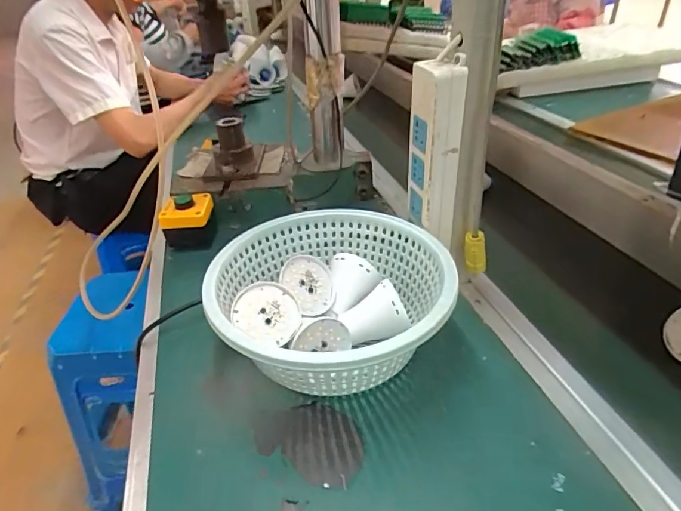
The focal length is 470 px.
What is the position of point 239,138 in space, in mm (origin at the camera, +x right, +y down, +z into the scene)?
(-169, -194, 766)

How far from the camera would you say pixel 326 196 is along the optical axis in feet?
2.506

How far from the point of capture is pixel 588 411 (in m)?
0.446

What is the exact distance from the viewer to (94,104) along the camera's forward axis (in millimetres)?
1041

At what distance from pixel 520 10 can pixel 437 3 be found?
0.271 m

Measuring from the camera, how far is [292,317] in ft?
1.491

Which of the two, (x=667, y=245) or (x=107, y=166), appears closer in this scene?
(x=667, y=245)

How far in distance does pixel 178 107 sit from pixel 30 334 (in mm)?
1265

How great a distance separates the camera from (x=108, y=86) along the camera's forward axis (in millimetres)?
1050

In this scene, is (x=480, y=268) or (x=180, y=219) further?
(x=180, y=219)

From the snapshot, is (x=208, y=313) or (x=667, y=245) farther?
(x=667, y=245)

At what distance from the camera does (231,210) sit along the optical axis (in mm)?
739

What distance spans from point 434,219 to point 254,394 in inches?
10.49

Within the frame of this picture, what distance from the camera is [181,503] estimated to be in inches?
14.55

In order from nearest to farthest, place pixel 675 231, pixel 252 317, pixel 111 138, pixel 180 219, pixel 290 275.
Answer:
pixel 252 317
pixel 290 275
pixel 675 231
pixel 180 219
pixel 111 138

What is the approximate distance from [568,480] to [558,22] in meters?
1.609

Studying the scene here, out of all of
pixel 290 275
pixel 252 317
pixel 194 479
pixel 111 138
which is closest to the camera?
pixel 194 479

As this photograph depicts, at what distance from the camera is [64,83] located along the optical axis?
1.039m

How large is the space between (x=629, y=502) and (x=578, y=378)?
120 millimetres

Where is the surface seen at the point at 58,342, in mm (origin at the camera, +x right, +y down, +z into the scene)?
(-556, 172, 875)

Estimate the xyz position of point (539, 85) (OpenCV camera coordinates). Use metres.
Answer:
(0.472, -0.408, 1.174)

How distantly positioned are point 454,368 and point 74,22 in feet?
3.680

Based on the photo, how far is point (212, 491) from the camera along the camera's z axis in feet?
1.245
